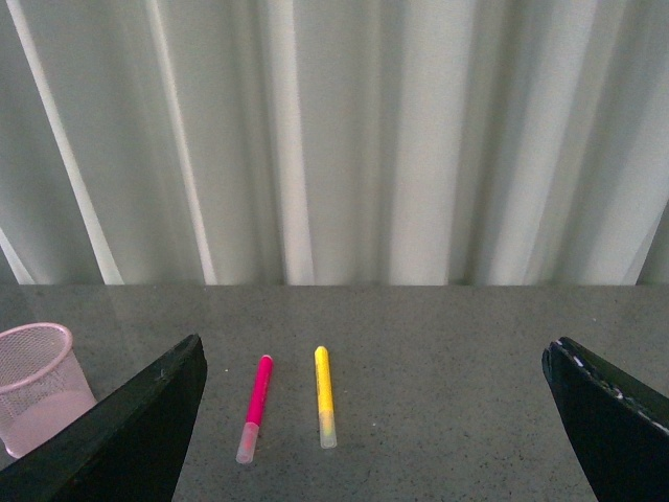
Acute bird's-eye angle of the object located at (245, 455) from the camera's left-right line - 88°
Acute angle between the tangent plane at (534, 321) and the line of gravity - 90°
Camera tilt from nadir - 62°
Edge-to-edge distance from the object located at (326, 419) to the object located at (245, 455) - 5 cm
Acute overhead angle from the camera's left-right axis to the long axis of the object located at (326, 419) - 85°
